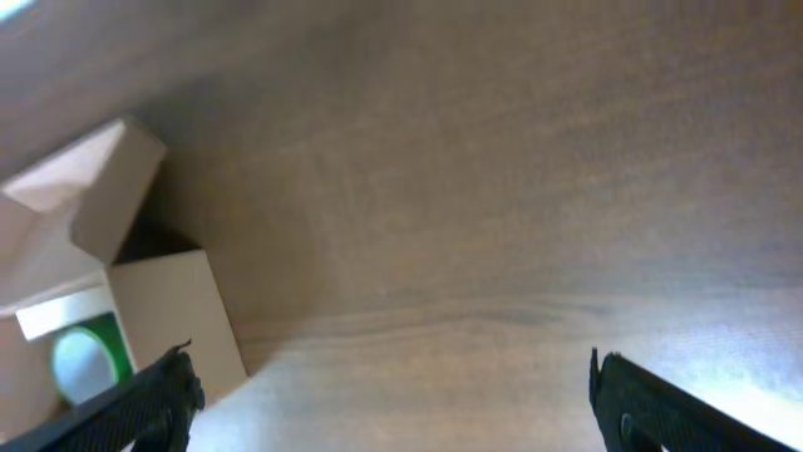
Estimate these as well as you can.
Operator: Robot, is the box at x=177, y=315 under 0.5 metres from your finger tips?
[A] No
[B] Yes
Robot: [B]
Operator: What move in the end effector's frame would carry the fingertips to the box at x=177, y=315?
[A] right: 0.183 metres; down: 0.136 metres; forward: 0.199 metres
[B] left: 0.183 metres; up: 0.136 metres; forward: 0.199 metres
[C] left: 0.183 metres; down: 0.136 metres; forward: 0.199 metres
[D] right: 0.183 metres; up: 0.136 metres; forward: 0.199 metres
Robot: [C]
